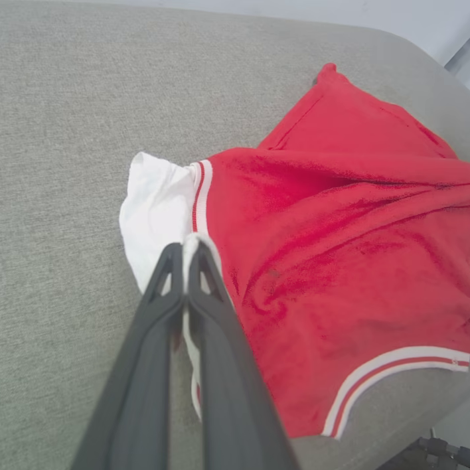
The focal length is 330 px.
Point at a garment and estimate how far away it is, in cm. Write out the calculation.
Pixel: (339, 265)
Opposite edges: (243, 148), (468, 366)
Size in pixels = √((468 − 243)² + (366 − 148)²) = 313 px
True size ≈ 23.8 cm
Distance = focal length × true size ÷ size in pixels = 330 × 23.8 ÷ 313 = 25.1 cm
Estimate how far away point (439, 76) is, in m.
0.485
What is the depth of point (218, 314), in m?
0.075
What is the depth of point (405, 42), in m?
0.533
